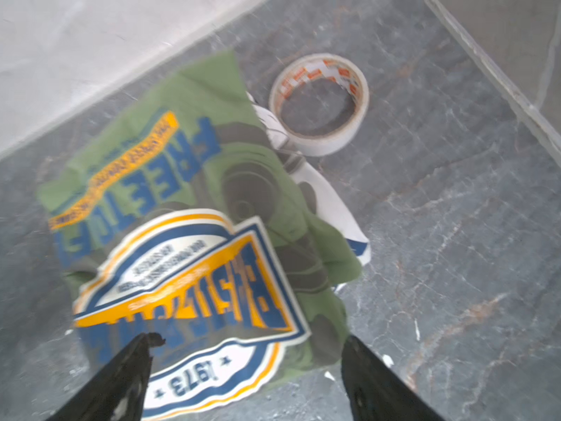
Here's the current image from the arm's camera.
Between the point at (x=189, y=293) and the point at (x=39, y=231), the lens is nearest to the point at (x=189, y=293).
In this image, the depth of the point at (x=143, y=273) is roughly 5.7 inches.
In terms of distance to the camera, between the point at (x=334, y=72) and the point at (x=364, y=314) the larger belongs to the point at (x=334, y=72).
In camera coordinates, the point at (x=510, y=319) has a depth of 7.9 inches.
Seen from the camera, the point at (x=446, y=292) lies at a depth of 8.2 inches.
